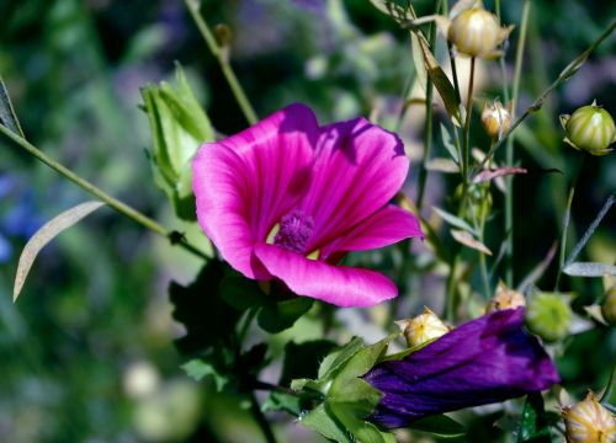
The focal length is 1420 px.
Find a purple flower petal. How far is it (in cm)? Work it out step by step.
Location: (463, 369)
Edges: (377, 406), (540, 345)
Span in pixels = sqrt((540 - 377)^2 + (406 - 345)^2) = 174 px
Real span: about 2.7 cm
Depth = focal length * real span / span in pixels = 1420 * 2.7 / 174 = 22.0 cm
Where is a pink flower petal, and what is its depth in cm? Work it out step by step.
Location: (254, 182)
Edges: (218, 249), (297, 105)
Span in pixels = sqrt((297 - 218)^2 + (249 - 105)^2) = 164 px
Real span: about 2.9 cm
Depth = focal length * real span / span in pixels = 1420 * 2.9 / 164 = 25.1 cm
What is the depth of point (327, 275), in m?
0.228
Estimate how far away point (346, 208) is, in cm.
25.6
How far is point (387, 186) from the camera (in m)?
0.246
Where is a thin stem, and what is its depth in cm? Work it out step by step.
Location: (567, 224)
Edges: (555, 291), (583, 154)
Span in pixels = sqrt((583 - 555)^2 + (291 - 154)^2) = 140 px
Real span: about 2.3 cm
Depth = focal length * real span / span in pixels = 1420 * 2.3 / 140 = 23.3 cm
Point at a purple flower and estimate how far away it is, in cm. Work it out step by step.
Location: (306, 203)
Edges: (195, 171), (421, 235)
Span in pixels = sqrt((421 - 195)^2 + (235 - 171)^2) = 235 px
Real span: about 4.2 cm
Depth = focal length * real span / span in pixels = 1420 * 4.2 / 235 = 25.4 cm
